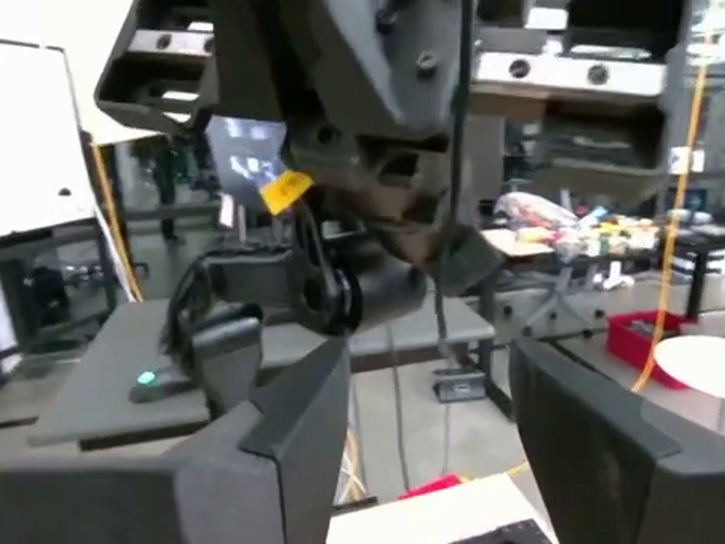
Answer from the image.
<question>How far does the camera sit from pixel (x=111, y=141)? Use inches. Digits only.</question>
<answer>111.9</answer>
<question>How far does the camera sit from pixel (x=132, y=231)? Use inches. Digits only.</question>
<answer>130.8</answer>
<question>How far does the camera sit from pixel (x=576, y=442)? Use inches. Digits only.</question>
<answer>2.9</answer>
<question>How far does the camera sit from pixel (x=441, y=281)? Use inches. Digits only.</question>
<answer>10.0</answer>
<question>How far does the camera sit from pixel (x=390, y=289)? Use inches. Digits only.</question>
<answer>10.8</answer>
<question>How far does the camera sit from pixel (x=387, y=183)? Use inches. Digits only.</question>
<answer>6.3</answer>
